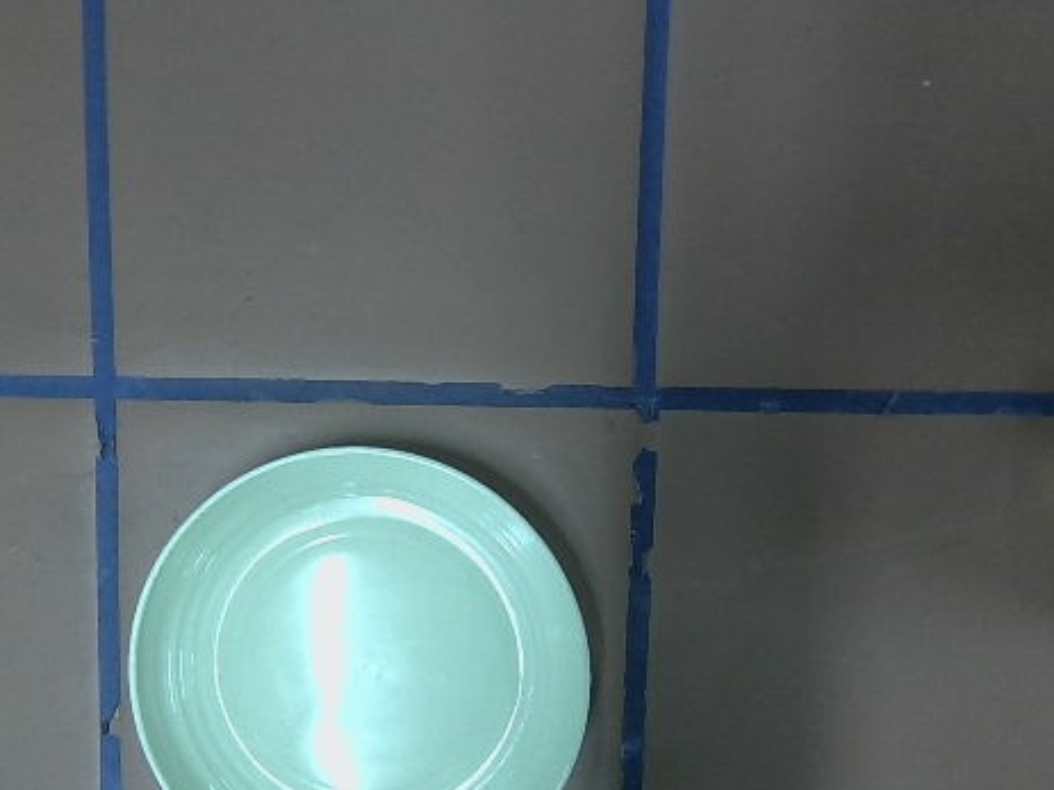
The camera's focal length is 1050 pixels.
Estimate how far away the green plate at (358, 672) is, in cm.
46.7
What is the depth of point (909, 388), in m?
0.457
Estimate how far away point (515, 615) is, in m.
0.471
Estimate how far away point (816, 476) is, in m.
0.464
